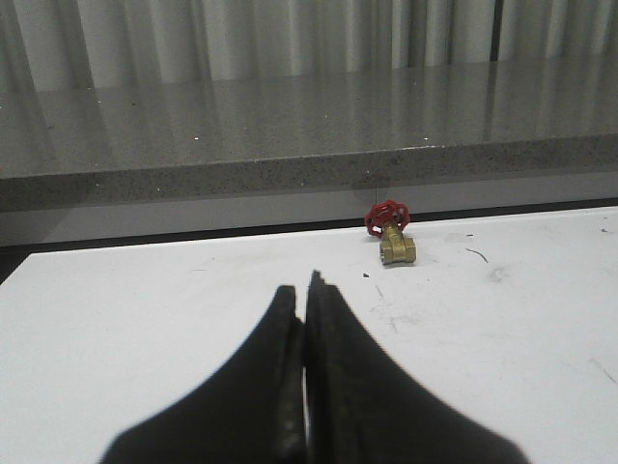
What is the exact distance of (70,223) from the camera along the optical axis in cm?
57.5

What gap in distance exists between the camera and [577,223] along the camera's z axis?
55.5cm

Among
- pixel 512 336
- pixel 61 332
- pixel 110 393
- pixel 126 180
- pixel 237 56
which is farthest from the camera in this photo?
pixel 237 56

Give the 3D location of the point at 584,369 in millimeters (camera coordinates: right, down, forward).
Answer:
(201, 116, 348)

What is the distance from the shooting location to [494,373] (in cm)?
35.0

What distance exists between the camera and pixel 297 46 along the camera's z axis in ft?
3.66

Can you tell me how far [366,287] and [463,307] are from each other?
91 millimetres

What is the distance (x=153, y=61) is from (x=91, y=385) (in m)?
0.94

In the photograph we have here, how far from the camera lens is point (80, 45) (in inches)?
44.32

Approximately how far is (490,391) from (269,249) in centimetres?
28.6

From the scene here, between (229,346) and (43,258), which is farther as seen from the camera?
(43,258)

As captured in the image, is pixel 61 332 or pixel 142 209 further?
pixel 142 209

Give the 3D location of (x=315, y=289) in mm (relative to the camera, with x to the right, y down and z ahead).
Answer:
(1, 20, 117)

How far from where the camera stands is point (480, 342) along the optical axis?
1.253ft

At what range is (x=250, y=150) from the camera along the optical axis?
23.12 inches

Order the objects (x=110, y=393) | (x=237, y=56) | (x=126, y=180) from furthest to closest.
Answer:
(x=237, y=56)
(x=126, y=180)
(x=110, y=393)

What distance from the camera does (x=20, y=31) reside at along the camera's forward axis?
1.10 meters

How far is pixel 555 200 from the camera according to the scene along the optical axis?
592 mm

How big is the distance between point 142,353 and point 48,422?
0.08 metres

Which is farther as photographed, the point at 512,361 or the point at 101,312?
the point at 101,312

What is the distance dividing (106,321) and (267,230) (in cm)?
21.9

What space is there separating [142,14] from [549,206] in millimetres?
958

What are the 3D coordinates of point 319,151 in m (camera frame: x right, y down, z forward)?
(0.011, -0.071, 0.568)
